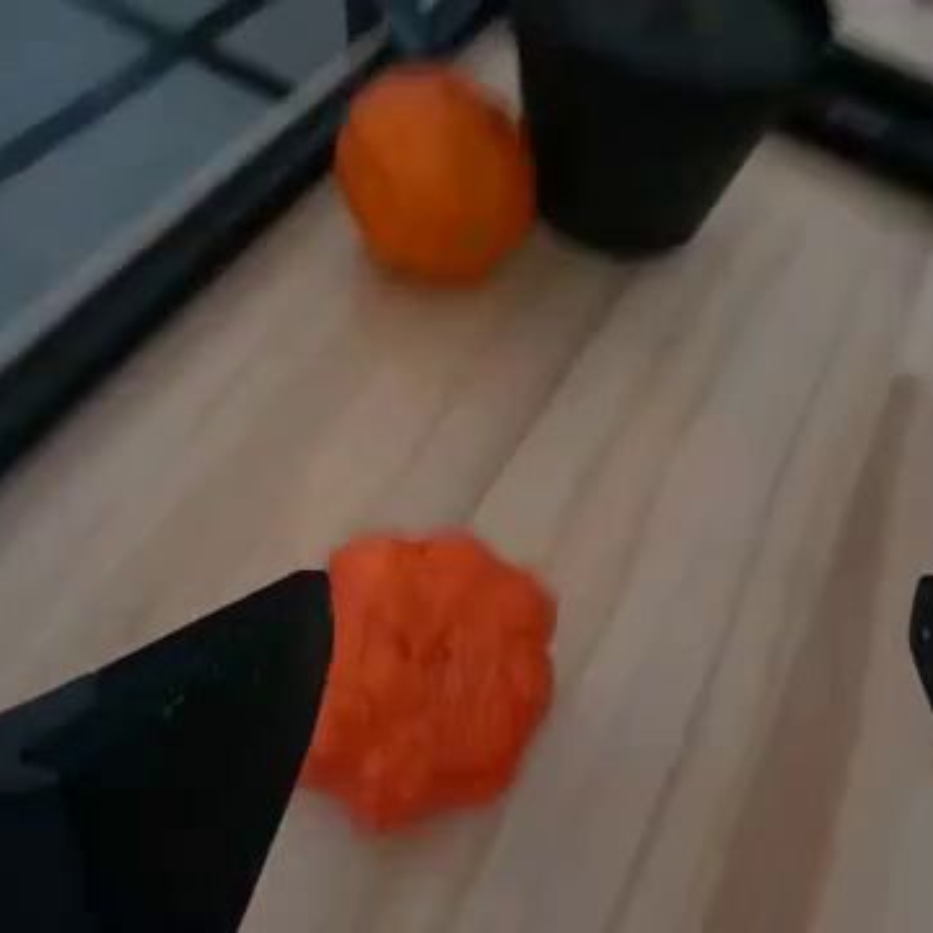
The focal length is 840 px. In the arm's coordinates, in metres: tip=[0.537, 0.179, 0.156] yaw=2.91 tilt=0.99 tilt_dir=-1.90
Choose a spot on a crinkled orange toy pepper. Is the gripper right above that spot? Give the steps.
Crinkled orange toy pepper: pixel (444, 618)
Going straight down, the gripper lands at: (519, 866)
Gap right in the picture ≈ -0.026 m
Gap up in the picture ≈ 0.043 m
Picture right, in the arm's axes = (cos(yaw), sin(yaw)) = (cos(2.91), sin(2.91)) = (-0.973, 0.230)
Picture up, in the arm's axes = (-sin(yaw), cos(yaw)) = (-0.230, -0.973)
Move = gap right × picture right + gap up × picture up = -0.026 × (-0.973, 0.230) + 0.043 × (-0.230, -0.973) = (0.015, -0.048) m
Goal = tip + move = (0.537, 0.179) + (0.015, -0.048) = (0.552, 0.131) m
Distance to move = √(0.015² + (-0.048)²) = 0.050 m
Lined up (within 0.02 m)? 0.050 ≥ 0.02, so no
